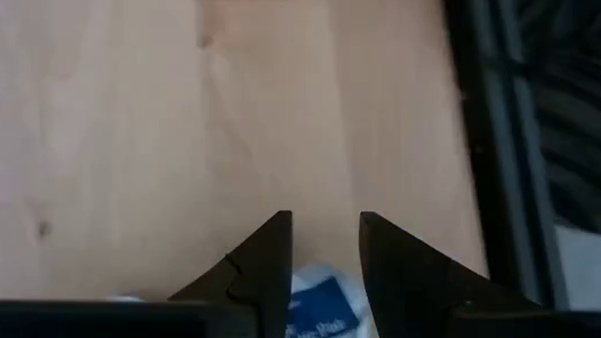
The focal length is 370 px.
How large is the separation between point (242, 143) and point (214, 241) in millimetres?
32

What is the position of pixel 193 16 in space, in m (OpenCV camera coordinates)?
(-0.036, -0.051, 0.120)

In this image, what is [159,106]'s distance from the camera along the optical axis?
0.113 metres

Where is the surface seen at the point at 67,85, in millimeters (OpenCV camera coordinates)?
(-70, -25, 106)

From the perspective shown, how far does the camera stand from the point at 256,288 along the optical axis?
0.068 m

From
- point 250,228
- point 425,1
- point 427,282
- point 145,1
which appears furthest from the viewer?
point 425,1

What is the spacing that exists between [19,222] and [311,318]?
86 millimetres

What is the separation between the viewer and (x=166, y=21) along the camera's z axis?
11.7cm

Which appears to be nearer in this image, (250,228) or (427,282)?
(427,282)

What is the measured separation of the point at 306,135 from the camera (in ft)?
0.410

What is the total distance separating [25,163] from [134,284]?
4.6 centimetres

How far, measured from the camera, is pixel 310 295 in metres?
0.107

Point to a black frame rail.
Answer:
(499, 126)

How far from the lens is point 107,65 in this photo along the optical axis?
0.109 metres

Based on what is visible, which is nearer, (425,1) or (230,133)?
(230,133)

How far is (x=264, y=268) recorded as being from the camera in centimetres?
7.4

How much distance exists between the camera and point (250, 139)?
0.119 metres
